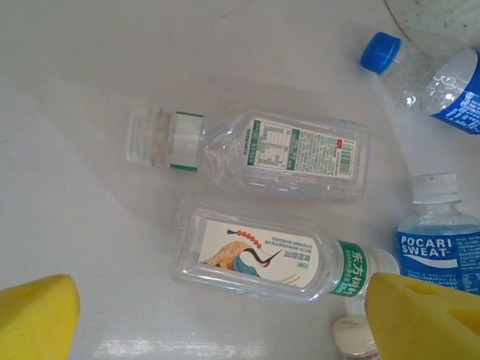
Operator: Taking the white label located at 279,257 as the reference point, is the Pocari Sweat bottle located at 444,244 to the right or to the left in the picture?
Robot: right
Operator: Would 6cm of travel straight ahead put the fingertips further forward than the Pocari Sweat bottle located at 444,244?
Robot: no
